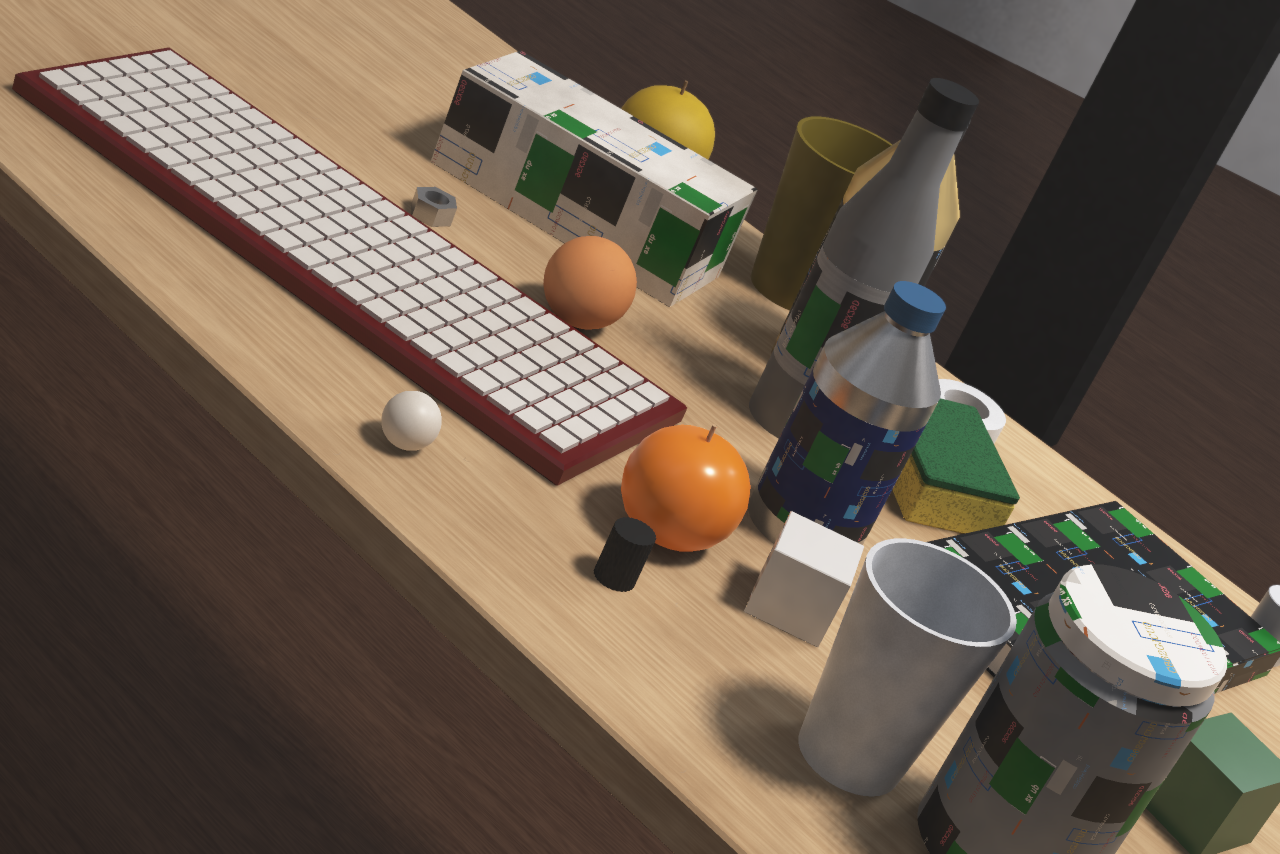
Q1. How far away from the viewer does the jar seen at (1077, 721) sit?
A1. 901 millimetres.

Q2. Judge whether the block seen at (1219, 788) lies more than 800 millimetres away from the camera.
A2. Yes.

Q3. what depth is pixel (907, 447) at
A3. 1123 millimetres.

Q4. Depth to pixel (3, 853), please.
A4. 1687 millimetres.

